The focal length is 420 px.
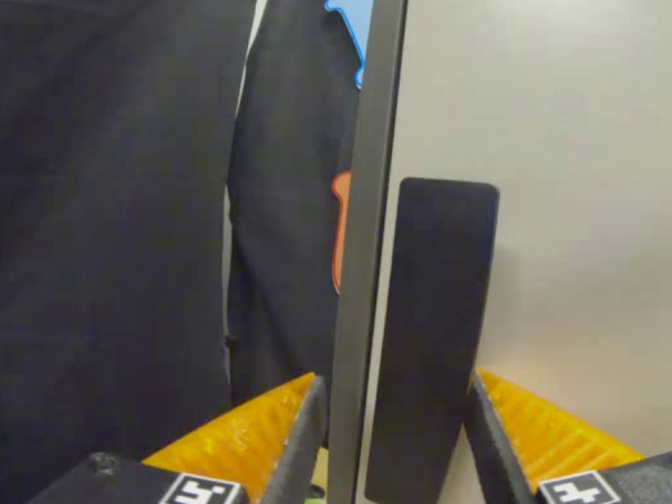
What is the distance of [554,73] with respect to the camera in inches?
4.78

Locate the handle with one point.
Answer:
[432, 341]

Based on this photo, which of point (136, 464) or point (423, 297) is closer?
point (136, 464)

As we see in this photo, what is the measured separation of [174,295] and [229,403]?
15.46 inches

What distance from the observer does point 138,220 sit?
79.1cm

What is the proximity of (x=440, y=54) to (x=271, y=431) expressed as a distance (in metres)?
0.165

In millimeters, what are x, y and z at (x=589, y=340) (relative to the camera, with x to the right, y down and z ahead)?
(87, 37, 123)

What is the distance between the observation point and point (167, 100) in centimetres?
78.5

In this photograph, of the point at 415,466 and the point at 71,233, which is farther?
the point at 71,233

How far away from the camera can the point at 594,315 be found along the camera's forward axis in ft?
0.398

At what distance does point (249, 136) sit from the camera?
931 mm

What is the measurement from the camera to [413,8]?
5.93 inches

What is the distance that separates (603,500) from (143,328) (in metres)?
0.923

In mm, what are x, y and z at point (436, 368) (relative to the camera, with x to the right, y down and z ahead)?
(31, 43, 125)

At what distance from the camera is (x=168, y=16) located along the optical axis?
0.719 m

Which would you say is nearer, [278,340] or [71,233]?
[71,233]

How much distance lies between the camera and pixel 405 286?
128mm

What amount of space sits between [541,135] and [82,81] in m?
0.815
